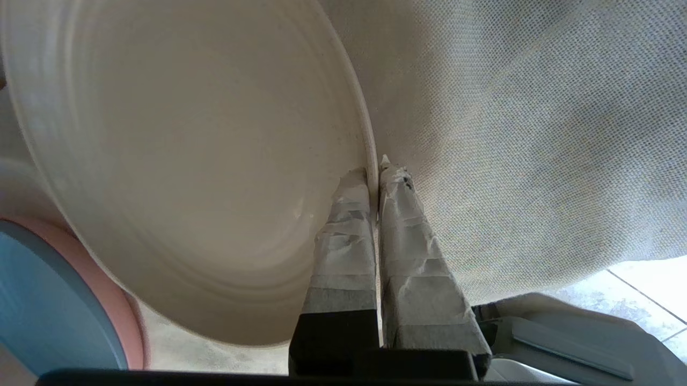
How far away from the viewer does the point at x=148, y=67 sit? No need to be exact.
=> 19 centimeters
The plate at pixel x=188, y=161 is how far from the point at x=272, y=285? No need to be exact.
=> 9 centimeters
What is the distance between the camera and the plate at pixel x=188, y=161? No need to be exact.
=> 21 centimeters
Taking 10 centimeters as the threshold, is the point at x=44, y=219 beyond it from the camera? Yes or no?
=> yes
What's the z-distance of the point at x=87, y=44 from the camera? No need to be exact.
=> 18 centimeters
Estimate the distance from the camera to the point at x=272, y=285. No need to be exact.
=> 20 centimeters
